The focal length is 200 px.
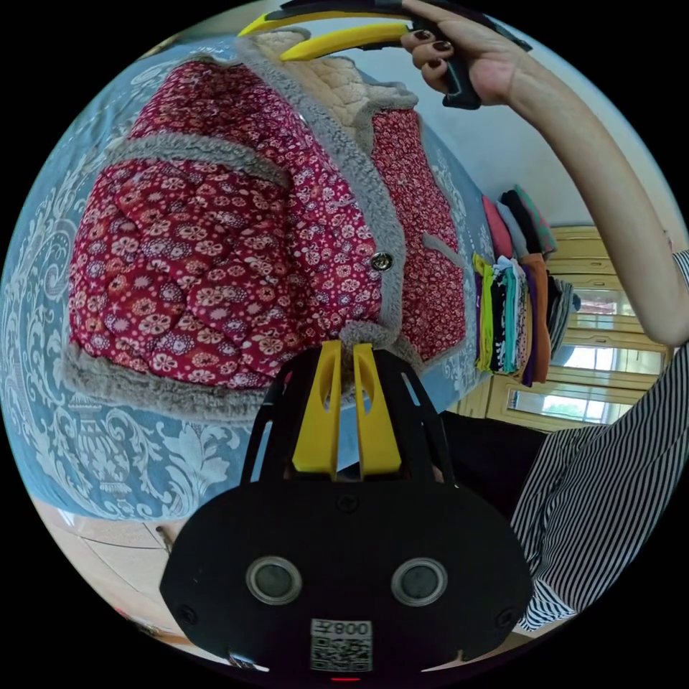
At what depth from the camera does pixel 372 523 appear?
41mm

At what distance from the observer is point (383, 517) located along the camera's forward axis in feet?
0.14

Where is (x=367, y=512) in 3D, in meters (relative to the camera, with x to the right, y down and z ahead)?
(0.005, 0.044, 0.044)

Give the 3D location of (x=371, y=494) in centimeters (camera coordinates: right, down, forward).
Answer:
(0.6, 4.1, 4.9)

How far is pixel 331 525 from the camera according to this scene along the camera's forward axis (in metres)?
0.04

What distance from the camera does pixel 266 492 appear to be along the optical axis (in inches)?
1.87

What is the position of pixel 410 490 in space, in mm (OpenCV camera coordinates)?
(18, 41, 49)

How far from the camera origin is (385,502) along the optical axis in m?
0.05

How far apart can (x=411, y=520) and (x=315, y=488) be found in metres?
0.03

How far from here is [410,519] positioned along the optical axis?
42 mm

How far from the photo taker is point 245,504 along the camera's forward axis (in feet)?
0.14

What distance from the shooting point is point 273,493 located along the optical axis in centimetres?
4.8

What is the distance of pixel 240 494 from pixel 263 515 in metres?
0.01

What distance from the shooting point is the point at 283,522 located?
0.04m
